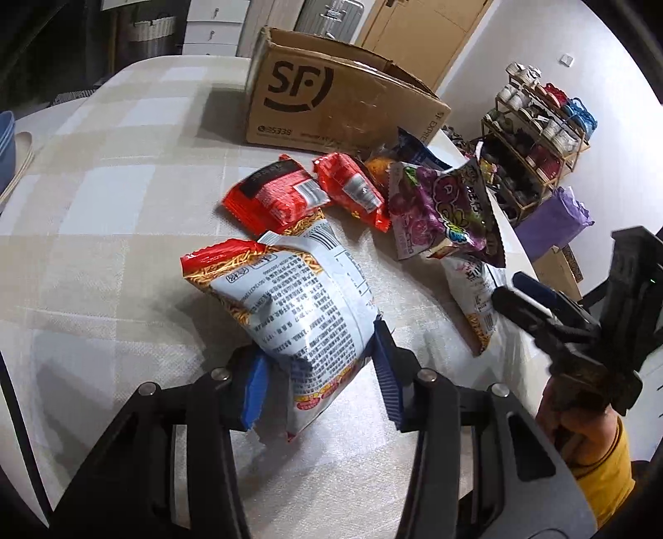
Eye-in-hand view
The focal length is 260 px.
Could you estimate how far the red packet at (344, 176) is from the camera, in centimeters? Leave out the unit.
19.7
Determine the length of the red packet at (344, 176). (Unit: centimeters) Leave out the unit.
8.2
